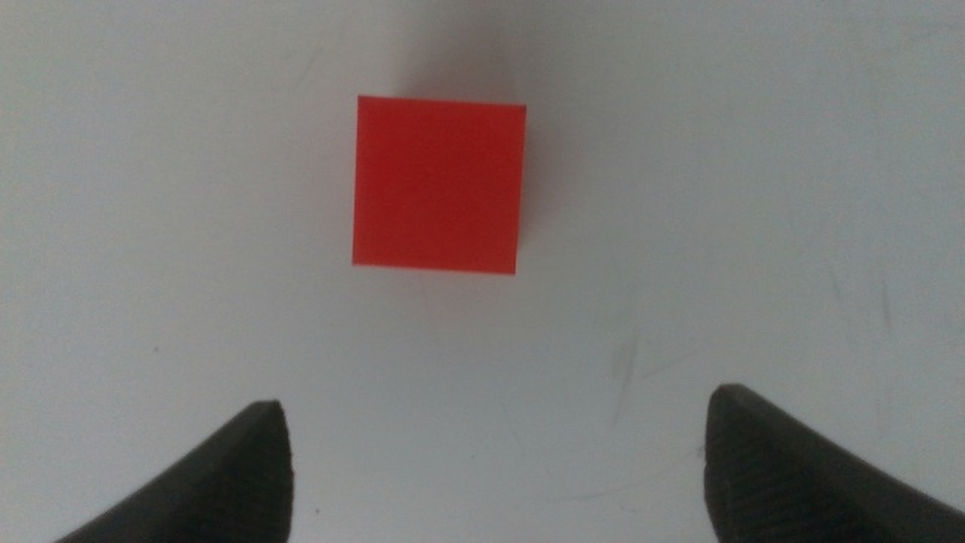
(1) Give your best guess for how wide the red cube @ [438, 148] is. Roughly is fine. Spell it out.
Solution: forty-seven millimetres
